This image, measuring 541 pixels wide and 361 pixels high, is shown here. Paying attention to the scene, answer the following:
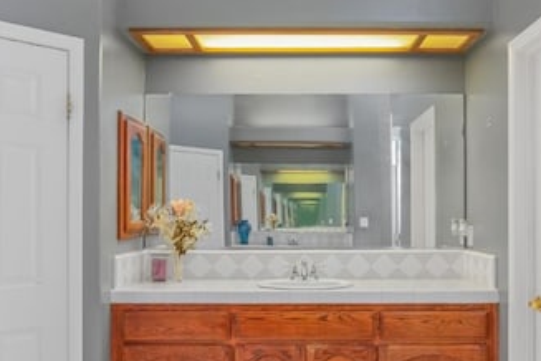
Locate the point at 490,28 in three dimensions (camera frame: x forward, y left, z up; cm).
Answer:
(339, -111, 76)

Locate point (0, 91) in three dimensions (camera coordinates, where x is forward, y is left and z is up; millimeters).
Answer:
(2786, 1085, 354)

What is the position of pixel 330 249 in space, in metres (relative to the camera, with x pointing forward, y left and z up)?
(3.92, -0.35, -0.40)

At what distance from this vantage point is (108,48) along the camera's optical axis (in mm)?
3253

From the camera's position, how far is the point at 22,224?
9.28ft

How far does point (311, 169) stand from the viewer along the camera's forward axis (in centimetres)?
396

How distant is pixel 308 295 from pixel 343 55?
4.96 feet

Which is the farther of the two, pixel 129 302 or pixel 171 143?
pixel 171 143

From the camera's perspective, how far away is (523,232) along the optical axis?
9.64 feet

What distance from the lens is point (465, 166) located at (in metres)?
3.78

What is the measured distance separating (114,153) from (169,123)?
69 cm

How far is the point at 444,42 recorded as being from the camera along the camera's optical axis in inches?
145

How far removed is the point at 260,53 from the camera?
13.1 ft

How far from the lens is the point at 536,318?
2.86m

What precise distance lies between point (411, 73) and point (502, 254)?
1284 millimetres

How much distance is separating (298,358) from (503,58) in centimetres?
174

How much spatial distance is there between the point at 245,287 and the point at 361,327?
626 mm

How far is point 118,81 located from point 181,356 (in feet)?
4.57

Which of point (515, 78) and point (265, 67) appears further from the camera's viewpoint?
point (265, 67)

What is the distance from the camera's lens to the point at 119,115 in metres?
3.43
